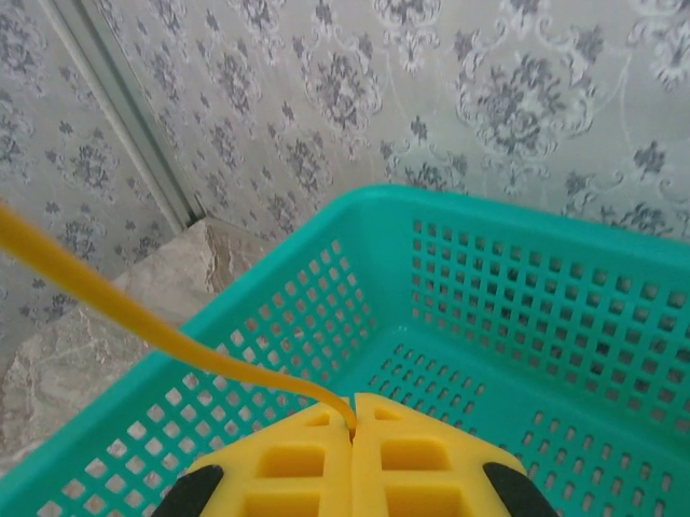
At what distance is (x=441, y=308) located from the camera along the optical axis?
0.29 m

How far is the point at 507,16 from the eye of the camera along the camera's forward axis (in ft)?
0.59

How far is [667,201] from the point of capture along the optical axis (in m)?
0.18

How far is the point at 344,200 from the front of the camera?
0.28m

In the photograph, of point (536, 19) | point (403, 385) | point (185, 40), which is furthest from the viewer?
point (185, 40)

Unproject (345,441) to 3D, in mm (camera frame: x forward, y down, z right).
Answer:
(71, 31, 0)

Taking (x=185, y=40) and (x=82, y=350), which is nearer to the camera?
(x=185, y=40)

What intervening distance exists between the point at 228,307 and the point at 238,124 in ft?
0.69

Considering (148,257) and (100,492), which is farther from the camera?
(148,257)

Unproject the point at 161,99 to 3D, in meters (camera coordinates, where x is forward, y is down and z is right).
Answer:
(0.439, -0.168, -0.195)

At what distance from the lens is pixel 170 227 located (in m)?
0.56

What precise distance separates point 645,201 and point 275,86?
0.24 metres

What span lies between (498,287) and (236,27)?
250 mm

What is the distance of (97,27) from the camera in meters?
0.41

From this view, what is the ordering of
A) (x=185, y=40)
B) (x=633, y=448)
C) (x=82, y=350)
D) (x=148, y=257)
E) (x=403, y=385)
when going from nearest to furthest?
(x=633, y=448)
(x=403, y=385)
(x=185, y=40)
(x=82, y=350)
(x=148, y=257)

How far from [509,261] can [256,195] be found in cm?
27.8

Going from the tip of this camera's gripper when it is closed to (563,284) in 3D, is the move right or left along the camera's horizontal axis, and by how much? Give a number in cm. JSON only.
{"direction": "right", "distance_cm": 11.2}

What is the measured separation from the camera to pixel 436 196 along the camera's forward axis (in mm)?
257

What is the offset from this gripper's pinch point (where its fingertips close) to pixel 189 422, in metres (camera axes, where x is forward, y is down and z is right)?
(0.121, 0.048, -0.081)

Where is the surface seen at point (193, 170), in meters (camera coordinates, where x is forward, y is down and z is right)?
(0.496, -0.104, -0.181)

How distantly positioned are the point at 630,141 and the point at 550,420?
6.15 inches

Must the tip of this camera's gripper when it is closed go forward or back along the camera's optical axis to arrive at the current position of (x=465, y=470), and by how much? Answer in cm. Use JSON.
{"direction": "back", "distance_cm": 3.2}

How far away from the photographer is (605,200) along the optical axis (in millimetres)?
201

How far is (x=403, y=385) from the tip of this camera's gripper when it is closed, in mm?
195

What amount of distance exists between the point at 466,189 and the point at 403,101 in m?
0.06

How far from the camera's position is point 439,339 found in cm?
29.4

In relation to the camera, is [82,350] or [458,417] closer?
[458,417]
